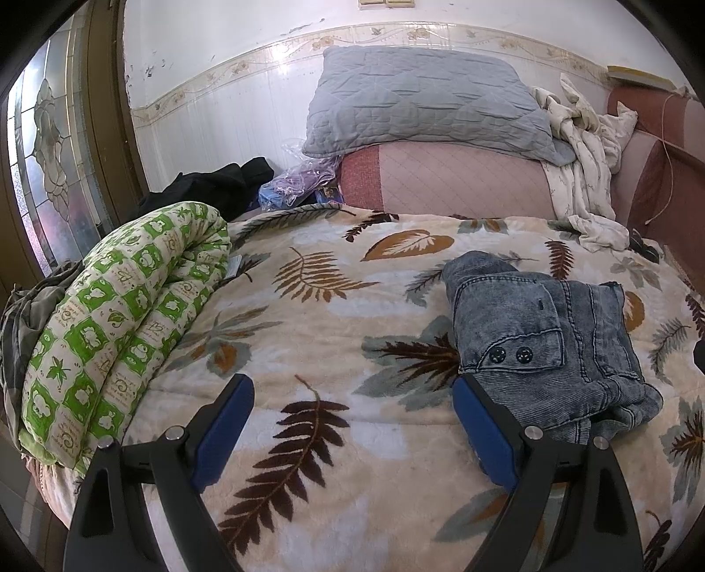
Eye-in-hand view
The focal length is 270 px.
Need to know the nearer one: pixel (176, 373) or pixel (372, 519).
pixel (372, 519)

I'm wondering how far pixel (224, 200) is from pixel (275, 426).
596 mm

I want to know how far pixel (271, 302) is from pixel (176, 373).
166 mm

i need the depth for pixel (440, 297)
344 mm

distance from camera to pixel (275, 426)?
216 mm

How much further from the lens than pixel (224, 200) is pixel (294, 125)?
134 mm

Report the depth value at pixel (271, 302).
373 mm

